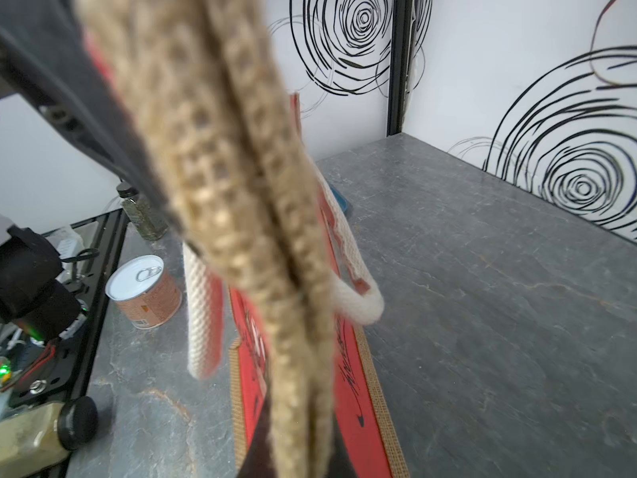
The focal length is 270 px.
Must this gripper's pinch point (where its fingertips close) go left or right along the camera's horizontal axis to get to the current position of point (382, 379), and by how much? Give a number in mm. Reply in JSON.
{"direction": "right", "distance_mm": 73}

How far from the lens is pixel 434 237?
16.98 inches

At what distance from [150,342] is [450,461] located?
1.157 feet

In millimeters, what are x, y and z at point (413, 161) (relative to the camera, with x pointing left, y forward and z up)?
(-205, 610, 160)

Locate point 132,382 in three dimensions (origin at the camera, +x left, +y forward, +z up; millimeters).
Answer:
(223, 302, -160)

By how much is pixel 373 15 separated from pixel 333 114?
210 millimetres

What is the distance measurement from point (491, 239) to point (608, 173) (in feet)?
0.623

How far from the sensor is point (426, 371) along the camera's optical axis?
0.289 m

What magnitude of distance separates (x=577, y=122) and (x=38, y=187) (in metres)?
0.990

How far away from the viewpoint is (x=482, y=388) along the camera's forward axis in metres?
0.274

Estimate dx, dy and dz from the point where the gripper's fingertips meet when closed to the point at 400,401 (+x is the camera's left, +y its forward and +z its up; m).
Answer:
(-0.086, 0.174, -0.098)

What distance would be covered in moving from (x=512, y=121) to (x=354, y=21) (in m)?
0.385

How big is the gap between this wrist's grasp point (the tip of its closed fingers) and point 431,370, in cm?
24.3

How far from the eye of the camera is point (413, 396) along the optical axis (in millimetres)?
273

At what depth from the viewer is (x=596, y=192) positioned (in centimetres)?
44.2

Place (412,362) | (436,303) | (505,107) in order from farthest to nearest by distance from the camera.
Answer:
1. (505,107)
2. (436,303)
3. (412,362)

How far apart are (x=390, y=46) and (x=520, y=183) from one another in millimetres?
420

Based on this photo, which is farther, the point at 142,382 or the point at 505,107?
the point at 505,107

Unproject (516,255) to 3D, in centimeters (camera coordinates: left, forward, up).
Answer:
(-26.8, 39.0, -2.1)

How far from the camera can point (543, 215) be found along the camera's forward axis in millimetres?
443

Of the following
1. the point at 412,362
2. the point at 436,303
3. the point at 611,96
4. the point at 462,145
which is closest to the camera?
the point at 412,362

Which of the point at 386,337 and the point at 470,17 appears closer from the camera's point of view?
the point at 386,337

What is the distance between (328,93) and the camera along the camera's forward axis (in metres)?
0.664

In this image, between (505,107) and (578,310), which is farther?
(505,107)

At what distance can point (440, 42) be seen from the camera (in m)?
0.609

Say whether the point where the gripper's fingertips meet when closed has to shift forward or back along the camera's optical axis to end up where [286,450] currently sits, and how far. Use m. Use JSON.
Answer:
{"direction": "back", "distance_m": 0.039}

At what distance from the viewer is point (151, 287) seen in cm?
32.9
